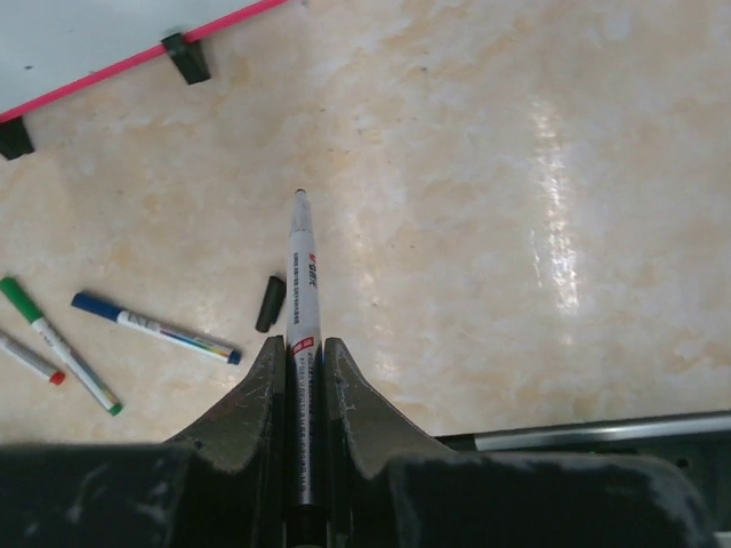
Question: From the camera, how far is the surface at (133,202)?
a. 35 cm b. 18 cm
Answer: a

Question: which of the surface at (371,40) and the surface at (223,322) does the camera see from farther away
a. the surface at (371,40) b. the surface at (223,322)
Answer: b

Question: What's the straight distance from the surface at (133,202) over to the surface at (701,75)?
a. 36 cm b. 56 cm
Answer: a

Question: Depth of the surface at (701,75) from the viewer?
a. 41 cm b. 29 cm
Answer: b

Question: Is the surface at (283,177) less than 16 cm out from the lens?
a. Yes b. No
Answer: b

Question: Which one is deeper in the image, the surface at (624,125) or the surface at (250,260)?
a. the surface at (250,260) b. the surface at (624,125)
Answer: a

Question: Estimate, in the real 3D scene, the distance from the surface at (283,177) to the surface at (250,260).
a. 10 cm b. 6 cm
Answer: b

